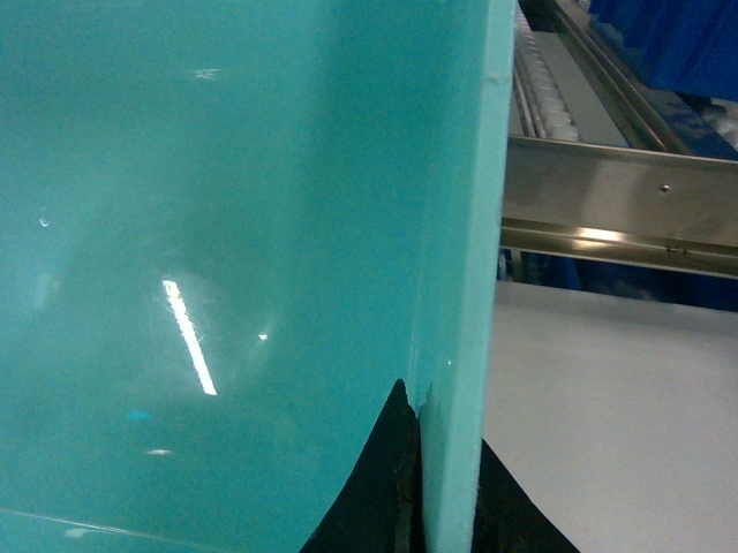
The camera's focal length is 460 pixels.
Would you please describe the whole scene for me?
A smooth, glossy teal surface fills the left side of the view, with bright reflections on it and a dark, pointed shape at its lower edge. To the right there is a plain pale surface, with a shiny metal frame above it. Behind the frame are a row of white rollers and something blue in the upper corner.
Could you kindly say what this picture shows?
It shows a close-up of a shiny teal object in front of a metal frame with white rollers, a pale surface and some blue parts.
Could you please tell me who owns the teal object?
The photo doesn't show who owns the teal object, so I can't tell.
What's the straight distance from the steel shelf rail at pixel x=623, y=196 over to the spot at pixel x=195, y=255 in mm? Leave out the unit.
347
